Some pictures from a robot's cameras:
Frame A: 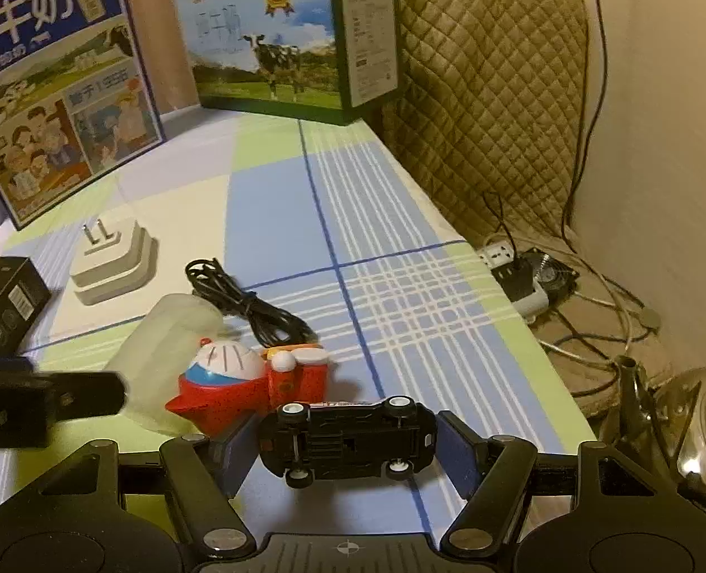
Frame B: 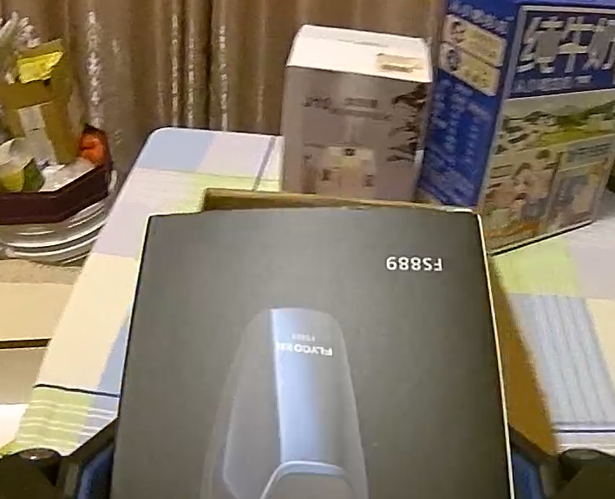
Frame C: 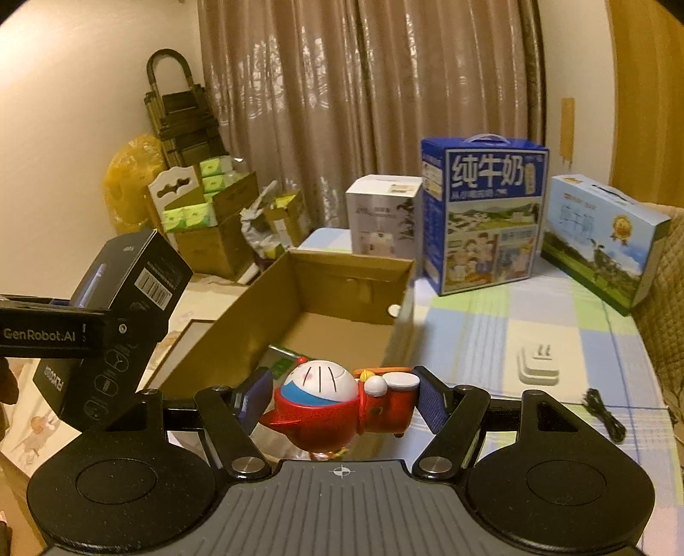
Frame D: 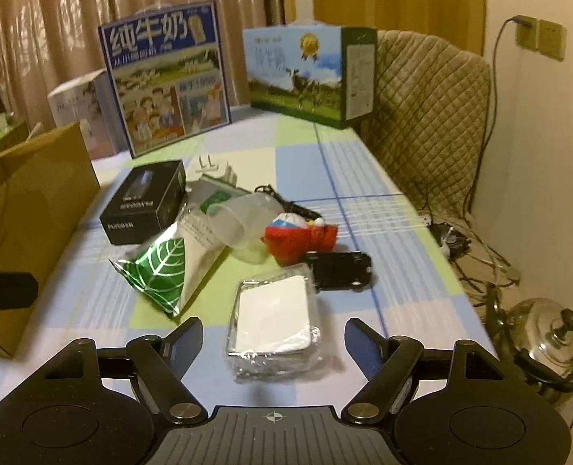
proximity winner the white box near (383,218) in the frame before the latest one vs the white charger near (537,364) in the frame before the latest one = the white charger
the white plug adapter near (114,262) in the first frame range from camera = 26.3 centimetres
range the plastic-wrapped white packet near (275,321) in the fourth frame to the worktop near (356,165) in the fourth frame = 31.7 centimetres
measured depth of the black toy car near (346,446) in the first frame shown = 13.1 centimetres
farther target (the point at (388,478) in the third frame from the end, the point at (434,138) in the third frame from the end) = the point at (434,138) in the third frame from the end
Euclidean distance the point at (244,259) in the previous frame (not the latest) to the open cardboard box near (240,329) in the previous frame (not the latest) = 93.8 centimetres
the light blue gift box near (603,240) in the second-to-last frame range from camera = 45.7 centimetres
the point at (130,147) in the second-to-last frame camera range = 113.4 centimetres
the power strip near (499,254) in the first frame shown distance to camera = 62.7 centimetres
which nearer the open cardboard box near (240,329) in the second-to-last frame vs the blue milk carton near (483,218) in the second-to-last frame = the open cardboard box
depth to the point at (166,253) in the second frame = 13.5 centimetres
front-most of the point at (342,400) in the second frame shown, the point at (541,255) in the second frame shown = the point at (342,400) in the second frame shown
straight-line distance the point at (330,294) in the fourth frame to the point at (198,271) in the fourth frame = 12.5 centimetres
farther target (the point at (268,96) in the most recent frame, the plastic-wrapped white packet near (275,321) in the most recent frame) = the point at (268,96) in the most recent frame
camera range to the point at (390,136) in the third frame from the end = 60.2 centimetres
